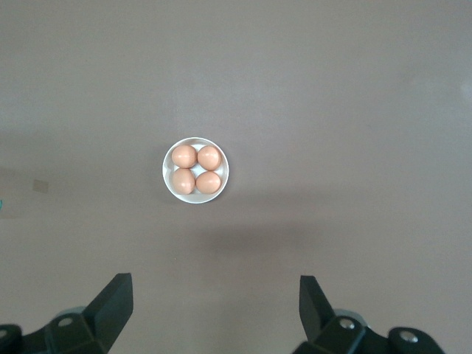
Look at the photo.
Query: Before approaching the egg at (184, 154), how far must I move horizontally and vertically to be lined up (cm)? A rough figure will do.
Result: Left: 8 centimetres and up: 6 centimetres
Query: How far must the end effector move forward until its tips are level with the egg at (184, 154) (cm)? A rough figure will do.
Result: 35 centimetres
